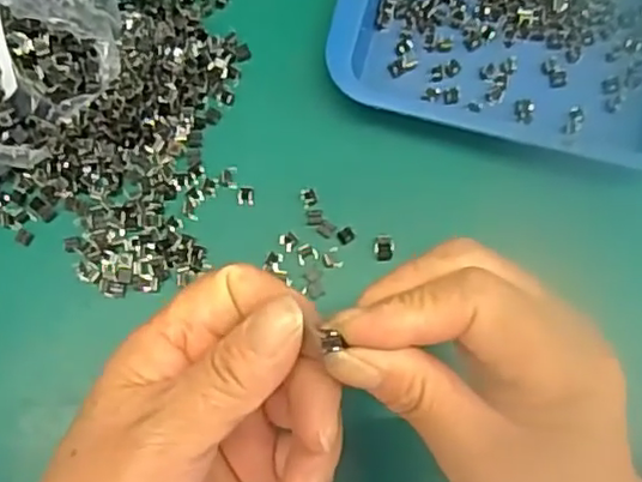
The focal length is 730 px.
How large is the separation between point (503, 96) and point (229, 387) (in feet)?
0.659

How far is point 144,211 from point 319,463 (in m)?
0.150

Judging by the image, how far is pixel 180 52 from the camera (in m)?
0.331

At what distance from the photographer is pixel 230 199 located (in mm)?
326

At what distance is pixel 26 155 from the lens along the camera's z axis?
1.025 feet

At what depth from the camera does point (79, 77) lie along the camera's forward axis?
1.050 feet

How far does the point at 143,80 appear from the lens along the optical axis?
1.056ft

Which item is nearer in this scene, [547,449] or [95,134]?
[547,449]

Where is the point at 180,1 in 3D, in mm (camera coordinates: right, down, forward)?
(-66, -109, 345)

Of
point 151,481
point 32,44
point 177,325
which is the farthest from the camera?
point 32,44

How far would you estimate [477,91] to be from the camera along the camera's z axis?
0.341 meters

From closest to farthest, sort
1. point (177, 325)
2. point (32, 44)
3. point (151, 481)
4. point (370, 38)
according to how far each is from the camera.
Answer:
1. point (151, 481)
2. point (177, 325)
3. point (32, 44)
4. point (370, 38)

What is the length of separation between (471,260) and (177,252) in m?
0.144

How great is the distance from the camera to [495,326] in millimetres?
204

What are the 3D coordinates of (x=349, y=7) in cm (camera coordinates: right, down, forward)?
(1.0, -9.8, 32.6)

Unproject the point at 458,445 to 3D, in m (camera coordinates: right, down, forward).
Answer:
(0.040, 0.062, 0.217)

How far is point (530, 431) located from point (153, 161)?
0.648 ft

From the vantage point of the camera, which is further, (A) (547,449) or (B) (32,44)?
(B) (32,44)

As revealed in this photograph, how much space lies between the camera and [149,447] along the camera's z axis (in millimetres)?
203

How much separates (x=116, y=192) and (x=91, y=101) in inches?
1.64

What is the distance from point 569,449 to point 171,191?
195 mm

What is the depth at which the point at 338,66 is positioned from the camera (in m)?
0.323

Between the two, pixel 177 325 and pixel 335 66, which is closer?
pixel 177 325
